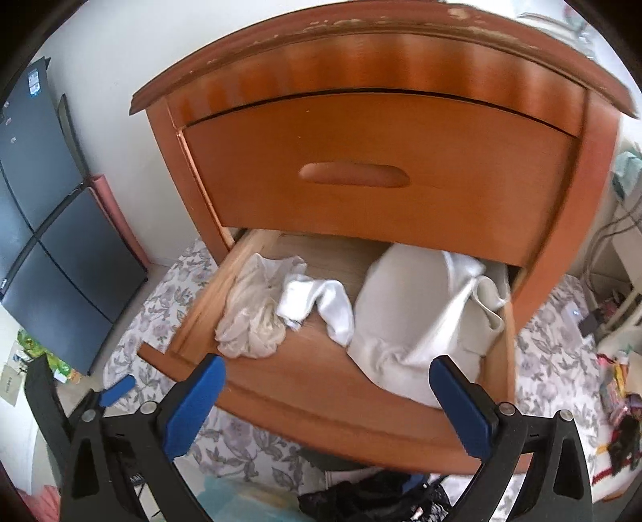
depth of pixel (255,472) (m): 0.33
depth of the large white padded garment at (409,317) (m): 0.27
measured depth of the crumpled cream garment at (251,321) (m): 0.29
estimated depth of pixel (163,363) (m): 0.19
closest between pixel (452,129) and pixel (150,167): pixel (452,129)
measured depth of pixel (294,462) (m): 0.34
